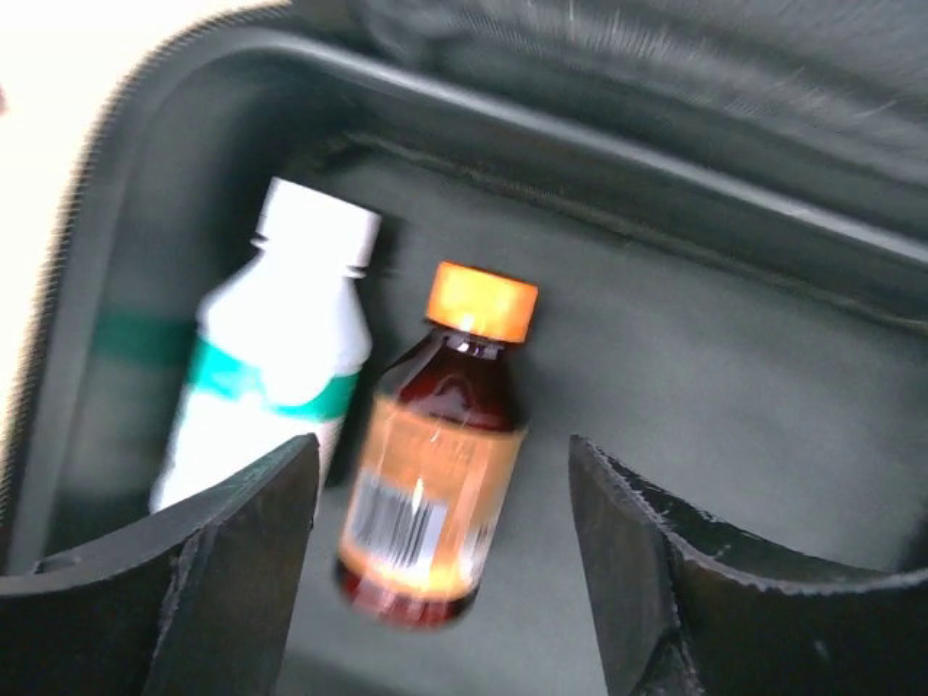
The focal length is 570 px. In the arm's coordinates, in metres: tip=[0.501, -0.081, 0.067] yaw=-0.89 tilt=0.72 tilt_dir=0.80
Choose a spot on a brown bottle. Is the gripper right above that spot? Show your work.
Brown bottle: pixel (445, 434)
Spot straight below the gripper: (442, 445)
Gap right in the image: about 0.002 m
Gap up in the image: about 0.004 m
Image right, in the arm's axes = (cos(yaw), sin(yaw)) = (cos(-0.89), sin(-0.89)) = (0.629, -0.777)
Image up, in the arm's axes = (-sin(yaw), cos(yaw)) = (0.777, 0.629)
Move = gap right * image right + gap up * image up = 0.002 * (0.629, -0.777) + 0.004 * (0.777, 0.629) = (0.004, 0.001) m
New position = tip + move = (0.501, -0.081) + (0.004, 0.001) = (0.505, -0.080) m
Length of the move = sqrt(0.004^2 + 0.001^2) = 0.004 m
Lined up (within 0.02 m)? 0.004 < 0.02, so yes
